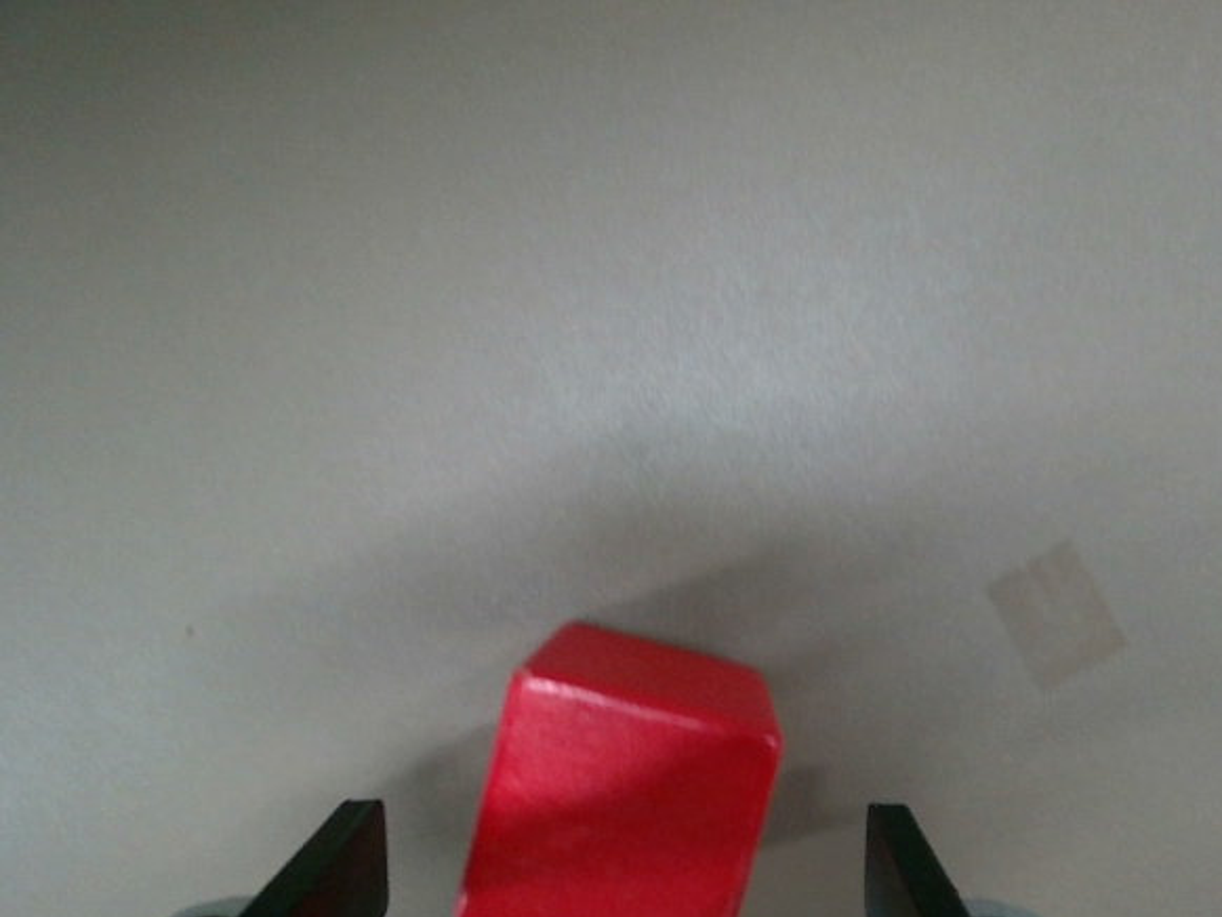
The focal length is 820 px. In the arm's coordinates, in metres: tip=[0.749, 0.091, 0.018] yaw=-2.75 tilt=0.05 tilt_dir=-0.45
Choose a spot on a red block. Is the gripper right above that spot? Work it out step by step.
Red block: at (638, 747)
Where the gripper would land: (628, 821)
Error right in the picture: about 0.003 m
Error up in the picture: about 0.021 m
Picture right, in the arm's axes = (cos(yaw), sin(yaw)) = (cos(-2.75), sin(-2.75)) = (-0.924, -0.382)
Picture up, in the arm's axes = (-sin(yaw), cos(yaw)) = (0.382, -0.924)
Move = error right * picture right + error up * picture up = 0.003 * (-0.924, -0.382) + 0.021 * (0.382, -0.924) = (0.005, -0.021) m
Target = tip + move = (0.749, 0.091) + (0.005, -0.021) = (0.754, 0.070) m
Length of the move = sqrt(0.005^2 + (-0.021)^2) = 0.022 m
Lined up (within 0.02 m)? 0.022 >= 0.02, so no
